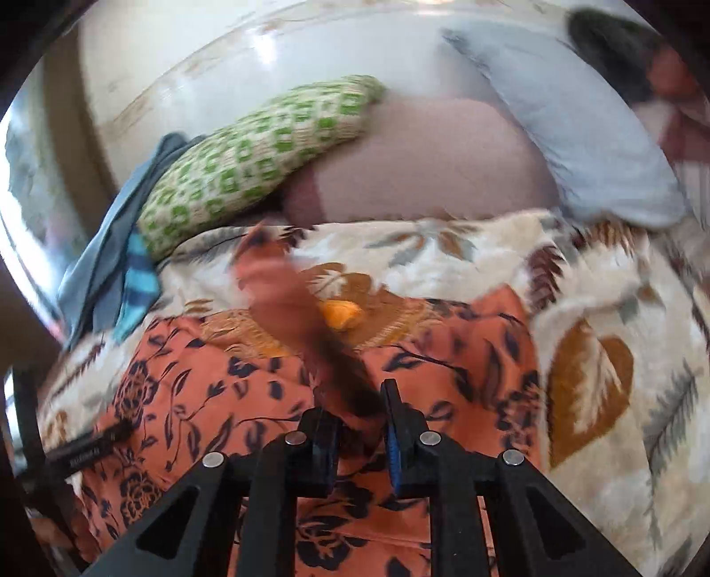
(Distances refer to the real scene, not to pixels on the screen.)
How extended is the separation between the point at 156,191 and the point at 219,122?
431 mm

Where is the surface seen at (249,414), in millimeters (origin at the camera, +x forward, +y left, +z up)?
(200, 90, -83)

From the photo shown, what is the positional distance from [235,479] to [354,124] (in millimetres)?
464

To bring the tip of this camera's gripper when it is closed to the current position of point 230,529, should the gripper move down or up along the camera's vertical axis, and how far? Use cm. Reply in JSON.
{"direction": "down", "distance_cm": 2.1}

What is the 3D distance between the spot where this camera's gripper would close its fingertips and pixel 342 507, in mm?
95

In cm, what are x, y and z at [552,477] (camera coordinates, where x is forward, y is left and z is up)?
(14.2, -14.8, -12.7)

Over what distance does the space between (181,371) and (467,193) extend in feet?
1.625

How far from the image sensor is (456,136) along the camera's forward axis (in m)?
0.391

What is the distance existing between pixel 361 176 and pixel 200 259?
338 millimetres

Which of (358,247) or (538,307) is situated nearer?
(538,307)

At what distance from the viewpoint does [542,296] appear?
248mm

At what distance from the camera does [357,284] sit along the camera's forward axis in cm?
33.5

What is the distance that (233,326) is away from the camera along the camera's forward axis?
28.4 cm

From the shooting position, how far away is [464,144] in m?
0.390

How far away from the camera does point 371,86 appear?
0.440m

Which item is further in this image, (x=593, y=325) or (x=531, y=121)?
(x=531, y=121)

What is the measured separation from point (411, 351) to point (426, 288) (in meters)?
0.106

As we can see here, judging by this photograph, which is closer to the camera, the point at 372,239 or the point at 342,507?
the point at 342,507

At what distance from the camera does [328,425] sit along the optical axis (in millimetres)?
86

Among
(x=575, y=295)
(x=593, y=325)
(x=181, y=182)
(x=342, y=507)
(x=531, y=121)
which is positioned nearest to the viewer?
(x=342, y=507)

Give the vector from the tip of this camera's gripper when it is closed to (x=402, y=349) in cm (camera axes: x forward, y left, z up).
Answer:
(9.7, -3.5, 0.5)

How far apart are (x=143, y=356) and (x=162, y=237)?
306mm

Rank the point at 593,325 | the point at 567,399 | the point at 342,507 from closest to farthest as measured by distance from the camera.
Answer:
the point at 342,507, the point at 567,399, the point at 593,325

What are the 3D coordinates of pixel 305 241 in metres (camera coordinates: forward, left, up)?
(0.421, 0.086, 0.115)

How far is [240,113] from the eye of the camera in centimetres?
62.1

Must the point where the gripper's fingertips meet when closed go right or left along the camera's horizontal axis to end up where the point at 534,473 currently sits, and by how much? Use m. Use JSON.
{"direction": "right", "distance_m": 0.048}

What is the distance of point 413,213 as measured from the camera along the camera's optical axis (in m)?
0.450
